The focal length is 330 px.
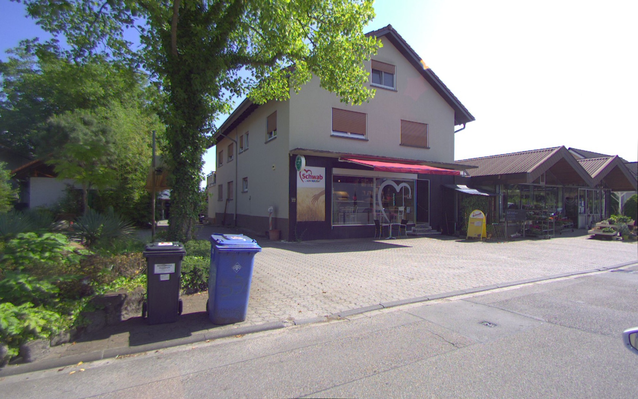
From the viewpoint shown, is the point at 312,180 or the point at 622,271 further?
the point at 312,180

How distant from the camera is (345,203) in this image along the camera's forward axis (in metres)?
18.6

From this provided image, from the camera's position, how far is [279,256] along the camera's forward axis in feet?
31.3

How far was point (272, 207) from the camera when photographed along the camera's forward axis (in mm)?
15202

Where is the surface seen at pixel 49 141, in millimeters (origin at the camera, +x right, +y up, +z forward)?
(-12824, 2712, 15403)

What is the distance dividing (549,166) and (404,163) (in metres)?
10.9

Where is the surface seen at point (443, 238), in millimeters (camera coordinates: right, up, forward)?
(5571, -1590, 14977)

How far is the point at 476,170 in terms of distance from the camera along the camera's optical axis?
63.4 ft

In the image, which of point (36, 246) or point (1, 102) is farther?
point (1, 102)

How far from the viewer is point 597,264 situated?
9.17 metres

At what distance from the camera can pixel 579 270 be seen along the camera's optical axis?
322 inches

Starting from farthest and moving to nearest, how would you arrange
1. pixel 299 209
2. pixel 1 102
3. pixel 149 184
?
pixel 1 102
pixel 299 209
pixel 149 184

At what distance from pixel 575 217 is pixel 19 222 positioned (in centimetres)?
2674

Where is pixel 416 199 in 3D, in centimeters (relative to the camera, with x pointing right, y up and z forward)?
(525, 11, 1802)

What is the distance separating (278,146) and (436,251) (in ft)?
25.5

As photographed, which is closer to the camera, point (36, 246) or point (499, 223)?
point (36, 246)

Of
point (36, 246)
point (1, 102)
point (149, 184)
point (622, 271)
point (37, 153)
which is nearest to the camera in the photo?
point (36, 246)

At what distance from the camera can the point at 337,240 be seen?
13173mm

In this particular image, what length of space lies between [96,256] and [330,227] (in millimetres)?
10461

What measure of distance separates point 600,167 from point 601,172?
0.31 meters

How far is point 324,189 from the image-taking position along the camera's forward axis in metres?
14.5

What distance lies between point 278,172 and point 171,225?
7.84 meters

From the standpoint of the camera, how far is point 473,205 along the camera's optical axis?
1681 centimetres
